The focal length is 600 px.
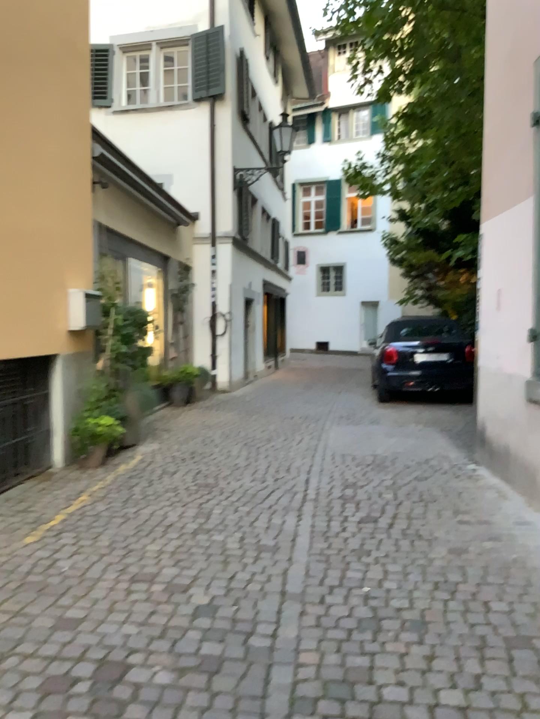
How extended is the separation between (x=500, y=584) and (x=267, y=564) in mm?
1159

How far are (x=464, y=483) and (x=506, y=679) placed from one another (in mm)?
2564

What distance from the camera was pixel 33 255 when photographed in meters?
4.50

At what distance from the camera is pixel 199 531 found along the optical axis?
3646 mm

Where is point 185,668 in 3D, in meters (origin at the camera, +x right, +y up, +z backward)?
(-0.31, -1.17, -2.22)

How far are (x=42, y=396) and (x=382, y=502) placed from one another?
2.74m

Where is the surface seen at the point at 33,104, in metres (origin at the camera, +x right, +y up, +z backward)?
(-1.73, 1.83, -4.44)

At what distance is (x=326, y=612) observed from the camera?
2.65 metres

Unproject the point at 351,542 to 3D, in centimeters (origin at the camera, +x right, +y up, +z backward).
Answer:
(48, -111, -350)

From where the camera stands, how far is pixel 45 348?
4680 mm

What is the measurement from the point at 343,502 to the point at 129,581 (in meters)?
1.77

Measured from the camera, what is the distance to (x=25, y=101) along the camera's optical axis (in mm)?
4328

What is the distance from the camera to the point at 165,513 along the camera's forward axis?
3938 millimetres

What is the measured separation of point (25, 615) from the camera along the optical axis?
2.59 m

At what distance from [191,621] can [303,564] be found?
80 cm

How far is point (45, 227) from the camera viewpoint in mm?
4656

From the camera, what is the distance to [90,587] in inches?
113
